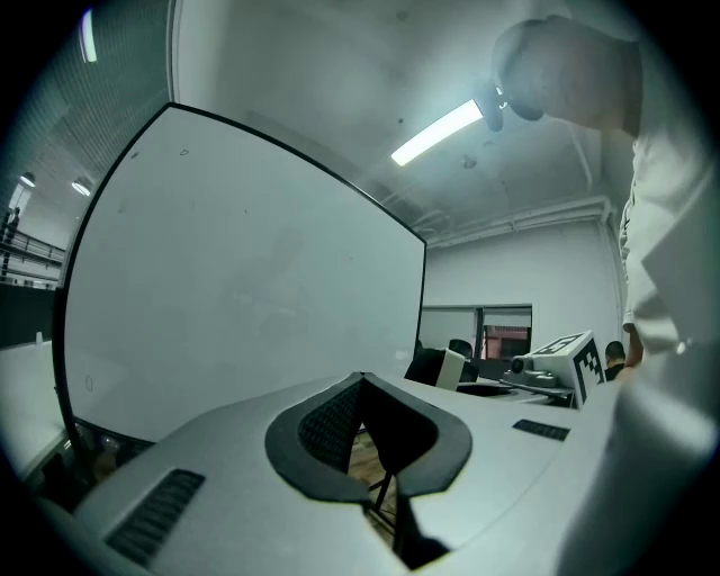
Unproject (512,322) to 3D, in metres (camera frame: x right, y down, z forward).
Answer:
(2.083, 0.473, 1.839)

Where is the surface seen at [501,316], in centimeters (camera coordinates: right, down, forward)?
(199.7, 41.0, 198.2)

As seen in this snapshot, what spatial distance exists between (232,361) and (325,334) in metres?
0.250

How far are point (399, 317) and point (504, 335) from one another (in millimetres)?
2285

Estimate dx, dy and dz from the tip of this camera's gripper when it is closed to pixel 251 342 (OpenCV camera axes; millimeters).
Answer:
(-261, 75, 237)

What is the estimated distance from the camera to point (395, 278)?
67.4cm

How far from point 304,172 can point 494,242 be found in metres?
2.782

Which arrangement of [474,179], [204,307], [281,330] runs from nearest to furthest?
1. [204,307]
2. [281,330]
3. [474,179]

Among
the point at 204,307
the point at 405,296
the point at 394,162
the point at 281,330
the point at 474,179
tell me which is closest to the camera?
the point at 204,307

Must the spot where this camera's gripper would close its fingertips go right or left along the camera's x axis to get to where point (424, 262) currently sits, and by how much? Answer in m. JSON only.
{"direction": "right", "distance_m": 0.322}

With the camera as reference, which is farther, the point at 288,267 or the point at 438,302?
the point at 438,302

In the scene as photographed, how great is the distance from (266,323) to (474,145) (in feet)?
7.559

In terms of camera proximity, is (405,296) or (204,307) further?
(405,296)

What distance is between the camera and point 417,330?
0.761 metres

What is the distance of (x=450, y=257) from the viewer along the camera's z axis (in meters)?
2.683

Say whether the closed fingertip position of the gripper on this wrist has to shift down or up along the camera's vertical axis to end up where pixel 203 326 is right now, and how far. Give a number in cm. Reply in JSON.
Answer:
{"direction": "down", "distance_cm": 3.0}

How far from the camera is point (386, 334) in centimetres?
62.6

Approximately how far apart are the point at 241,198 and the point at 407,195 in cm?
251.0

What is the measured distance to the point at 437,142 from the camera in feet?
3.826

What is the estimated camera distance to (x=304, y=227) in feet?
1.461

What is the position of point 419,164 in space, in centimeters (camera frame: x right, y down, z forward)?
(74.4, -155.3, 180.3)

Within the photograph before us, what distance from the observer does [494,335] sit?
201.8cm

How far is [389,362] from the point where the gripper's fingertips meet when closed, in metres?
0.586

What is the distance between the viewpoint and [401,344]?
680 millimetres

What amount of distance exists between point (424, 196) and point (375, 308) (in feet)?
7.684

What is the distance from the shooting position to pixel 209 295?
0.297 meters

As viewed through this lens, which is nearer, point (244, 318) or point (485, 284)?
point (244, 318)
